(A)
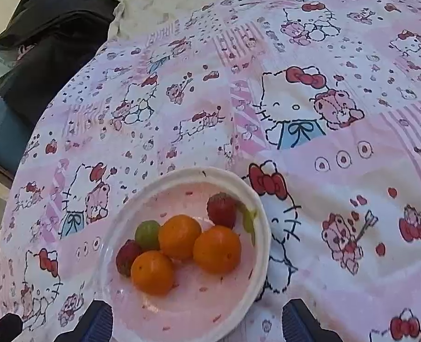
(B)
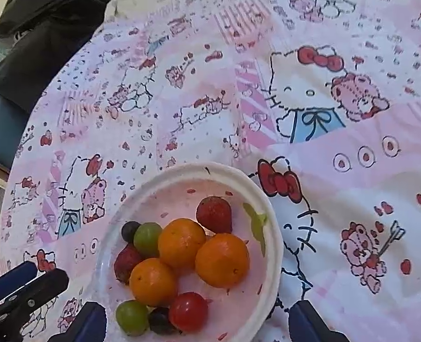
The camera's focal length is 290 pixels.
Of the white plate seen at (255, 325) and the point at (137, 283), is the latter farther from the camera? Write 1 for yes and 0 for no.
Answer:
1
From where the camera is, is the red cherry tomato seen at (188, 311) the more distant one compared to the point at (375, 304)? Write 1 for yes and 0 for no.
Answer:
1
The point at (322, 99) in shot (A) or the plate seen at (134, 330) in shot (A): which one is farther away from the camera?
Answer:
Between the point at (322, 99) in shot (A) and the plate seen at (134, 330) in shot (A), the more distant from the lens is the point at (322, 99) in shot (A).
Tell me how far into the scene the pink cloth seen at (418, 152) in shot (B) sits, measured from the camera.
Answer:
The range from the camera to the pink cloth seen at (418, 152) in shot (B) is 18.0 centimetres.
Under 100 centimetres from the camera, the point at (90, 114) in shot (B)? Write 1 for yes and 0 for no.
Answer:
1
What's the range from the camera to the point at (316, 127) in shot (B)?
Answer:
Measured from the camera, the point at (316, 127) in shot (B) is 24.3 centimetres away.
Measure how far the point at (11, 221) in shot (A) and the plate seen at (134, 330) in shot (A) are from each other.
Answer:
As the crow flies, the point at (11, 221) in shot (A) to the plate seen at (134, 330) in shot (A) is 34.4 centimetres.
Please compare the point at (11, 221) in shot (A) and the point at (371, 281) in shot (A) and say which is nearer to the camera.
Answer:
Of the point at (11, 221) in shot (A) and the point at (371, 281) in shot (A), the one in front from the camera's view is the point at (371, 281) in shot (A).
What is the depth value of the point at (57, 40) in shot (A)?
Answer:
Measured from the camera, the point at (57, 40) in shot (A) is 88.5 centimetres away.
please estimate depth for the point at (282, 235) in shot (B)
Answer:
Judging by eye, the point at (282, 235) in shot (B) is 21.9 centimetres from the camera.
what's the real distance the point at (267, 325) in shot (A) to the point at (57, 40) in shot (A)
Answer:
The distance separating the point at (267, 325) in shot (A) and the point at (57, 40) in shot (A) is roughly 110.6 centimetres.
